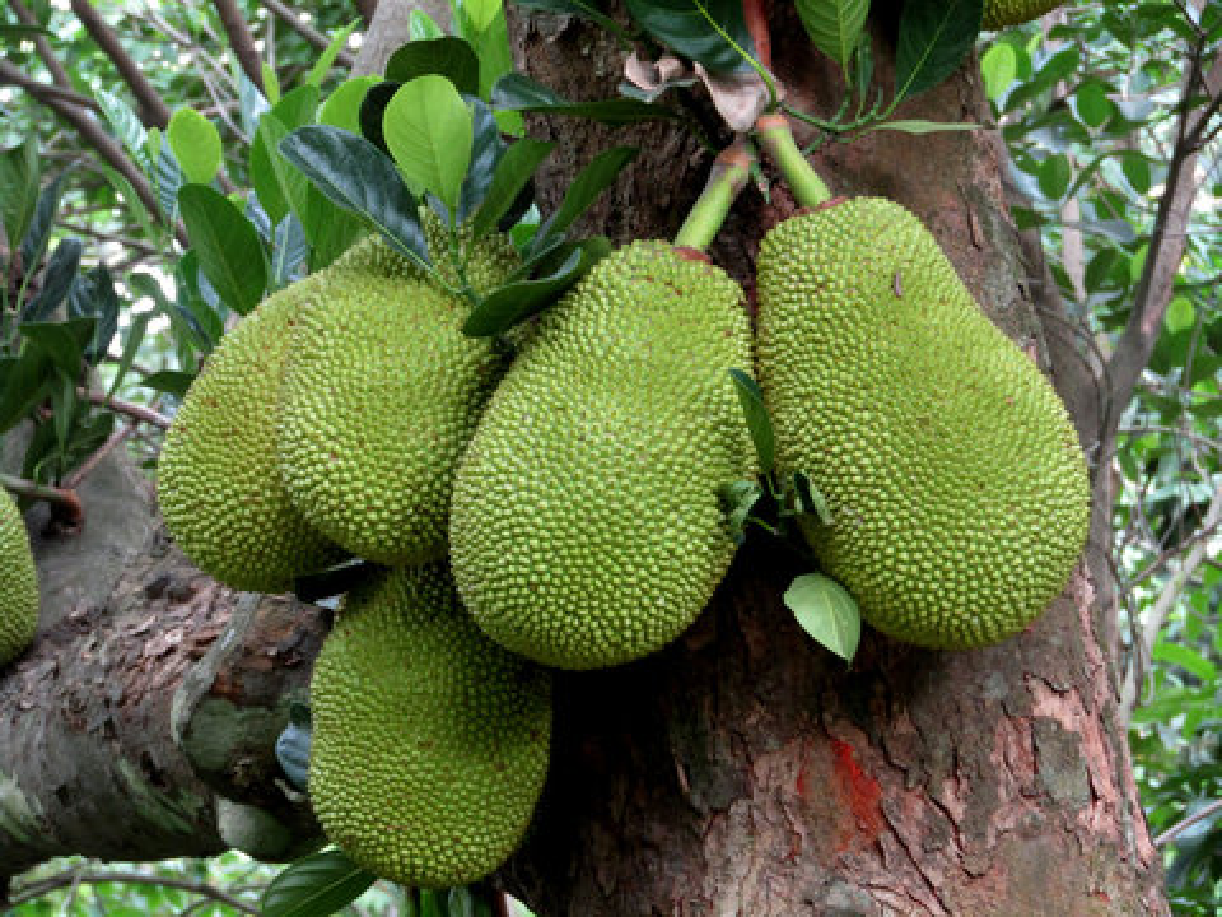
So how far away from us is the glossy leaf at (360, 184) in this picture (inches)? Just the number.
59.9
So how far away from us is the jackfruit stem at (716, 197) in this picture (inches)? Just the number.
58.8
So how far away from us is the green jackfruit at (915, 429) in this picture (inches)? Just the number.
53.3
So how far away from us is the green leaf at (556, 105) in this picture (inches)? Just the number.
60.5
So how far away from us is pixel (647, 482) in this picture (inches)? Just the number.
52.7
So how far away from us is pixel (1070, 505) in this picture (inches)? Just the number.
53.3
